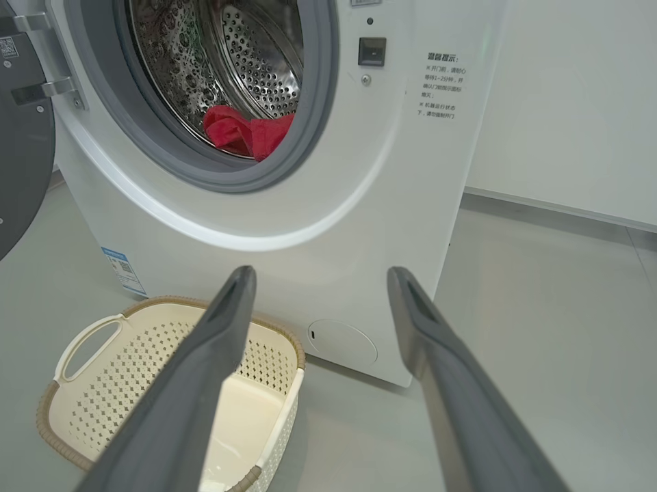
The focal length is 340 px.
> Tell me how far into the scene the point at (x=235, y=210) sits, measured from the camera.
16.6 inches
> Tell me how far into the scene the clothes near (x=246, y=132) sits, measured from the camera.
17.2 inches
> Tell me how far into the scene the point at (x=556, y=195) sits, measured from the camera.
32.1 inches
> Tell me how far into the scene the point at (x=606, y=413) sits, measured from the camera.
19.6 inches
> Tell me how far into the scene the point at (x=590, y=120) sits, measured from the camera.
27.5 inches
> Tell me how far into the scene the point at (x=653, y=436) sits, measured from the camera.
18.6 inches
